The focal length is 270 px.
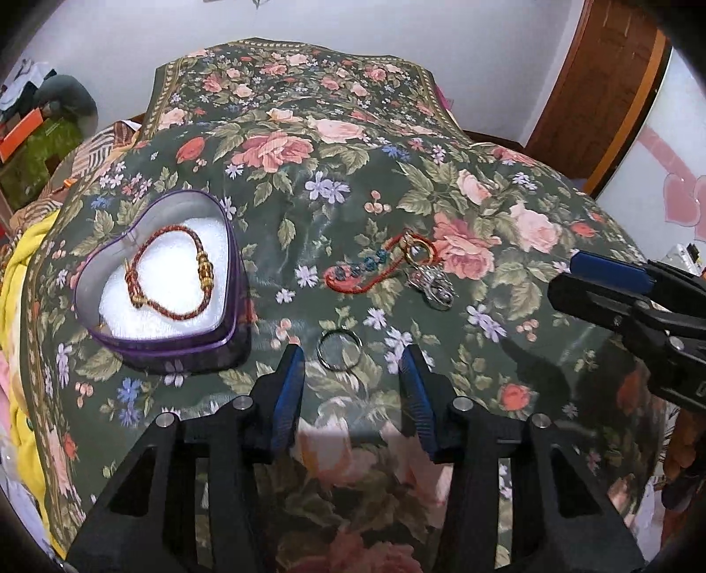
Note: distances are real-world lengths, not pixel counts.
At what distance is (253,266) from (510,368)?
0.163 meters

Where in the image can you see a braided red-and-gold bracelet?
(170, 273)

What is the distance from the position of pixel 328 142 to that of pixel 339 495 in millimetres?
239

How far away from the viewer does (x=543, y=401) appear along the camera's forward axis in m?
0.117

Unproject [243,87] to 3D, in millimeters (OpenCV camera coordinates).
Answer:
(-237, -420, 429)

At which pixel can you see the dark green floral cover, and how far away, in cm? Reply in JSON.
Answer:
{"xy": [353, 167], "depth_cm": 17.9}

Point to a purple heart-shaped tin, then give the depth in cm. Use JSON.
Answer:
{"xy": [229, 282], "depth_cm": 10.5}

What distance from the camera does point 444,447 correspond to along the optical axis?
63 millimetres

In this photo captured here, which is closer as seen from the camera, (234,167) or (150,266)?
(150,266)

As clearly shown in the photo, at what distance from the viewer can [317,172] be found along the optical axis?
172 millimetres

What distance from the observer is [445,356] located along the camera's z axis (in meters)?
0.135

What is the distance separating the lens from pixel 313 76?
47.8 centimetres

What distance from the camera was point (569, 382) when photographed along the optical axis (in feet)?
0.379

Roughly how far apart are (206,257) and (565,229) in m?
0.252

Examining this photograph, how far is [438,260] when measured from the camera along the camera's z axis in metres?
0.179

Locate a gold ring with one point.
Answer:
[417, 247]

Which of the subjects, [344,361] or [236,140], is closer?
[344,361]

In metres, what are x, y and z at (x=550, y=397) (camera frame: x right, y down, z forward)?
(0.113, 0.066, 0.117)

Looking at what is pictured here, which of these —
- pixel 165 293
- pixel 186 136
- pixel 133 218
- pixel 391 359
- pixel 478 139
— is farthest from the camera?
pixel 478 139

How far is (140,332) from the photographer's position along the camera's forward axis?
0.089 m

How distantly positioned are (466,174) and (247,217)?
0.185 meters

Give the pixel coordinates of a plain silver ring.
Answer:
(339, 351)
